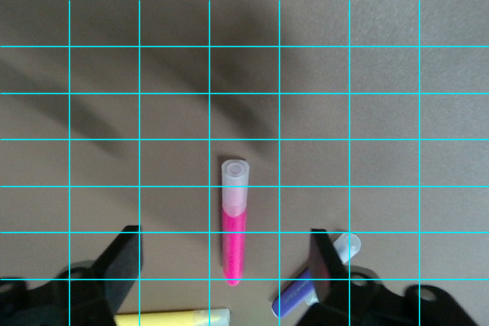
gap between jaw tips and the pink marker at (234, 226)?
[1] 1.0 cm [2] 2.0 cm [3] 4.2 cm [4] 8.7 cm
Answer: 3
